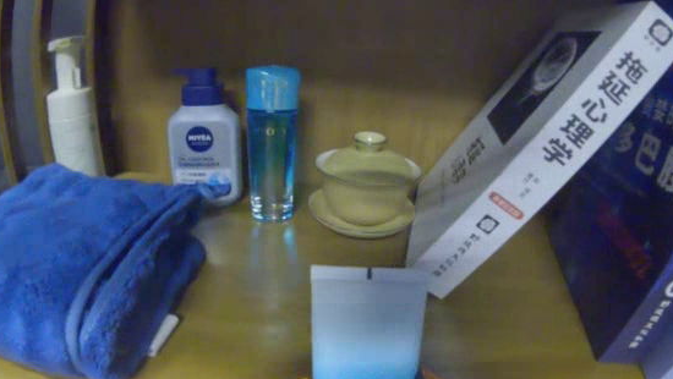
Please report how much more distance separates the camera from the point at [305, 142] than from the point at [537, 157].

0.196 m

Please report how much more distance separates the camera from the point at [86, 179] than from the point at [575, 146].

0.073 m

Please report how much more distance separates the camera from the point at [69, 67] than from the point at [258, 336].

0.061 m

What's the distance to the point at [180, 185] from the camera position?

0.279 m

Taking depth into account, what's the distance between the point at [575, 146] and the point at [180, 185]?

0.257 m

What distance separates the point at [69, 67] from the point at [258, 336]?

0.289 m

